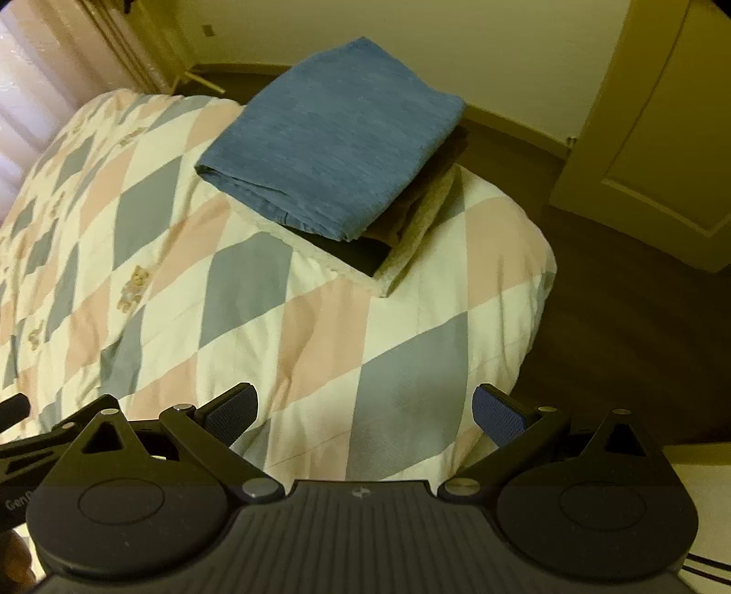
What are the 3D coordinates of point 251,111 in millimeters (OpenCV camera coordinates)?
(-140, -250, 356)

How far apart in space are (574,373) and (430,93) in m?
0.90

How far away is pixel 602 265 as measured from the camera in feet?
3.21

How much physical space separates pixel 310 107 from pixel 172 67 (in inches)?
76.47

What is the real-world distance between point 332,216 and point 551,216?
1.08 m

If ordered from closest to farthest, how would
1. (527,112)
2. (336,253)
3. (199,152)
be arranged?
(336,253), (199,152), (527,112)

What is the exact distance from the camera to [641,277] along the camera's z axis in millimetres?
943

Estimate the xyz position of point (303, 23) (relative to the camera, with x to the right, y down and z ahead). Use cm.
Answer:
(-27.5, -129.2, 110.9)

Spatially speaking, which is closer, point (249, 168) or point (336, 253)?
point (249, 168)

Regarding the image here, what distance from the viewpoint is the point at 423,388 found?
0.35m

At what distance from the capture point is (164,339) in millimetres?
434

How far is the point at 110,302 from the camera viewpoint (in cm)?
47.3

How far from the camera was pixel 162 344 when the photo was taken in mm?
433

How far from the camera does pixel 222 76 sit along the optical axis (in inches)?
63.18

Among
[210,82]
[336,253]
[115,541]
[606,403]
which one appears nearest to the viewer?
[115,541]

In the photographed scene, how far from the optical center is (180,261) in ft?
1.54

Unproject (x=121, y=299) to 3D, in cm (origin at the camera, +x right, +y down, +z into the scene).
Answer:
(-41.0, -2.1, 47.1)

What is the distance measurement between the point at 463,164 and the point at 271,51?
118.1 cm

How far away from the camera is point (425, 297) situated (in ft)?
1.28

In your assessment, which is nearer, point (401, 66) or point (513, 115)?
point (401, 66)

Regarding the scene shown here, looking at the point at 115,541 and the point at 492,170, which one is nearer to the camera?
the point at 115,541

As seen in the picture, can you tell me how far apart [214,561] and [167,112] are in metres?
0.80

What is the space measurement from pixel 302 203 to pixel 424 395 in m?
0.23
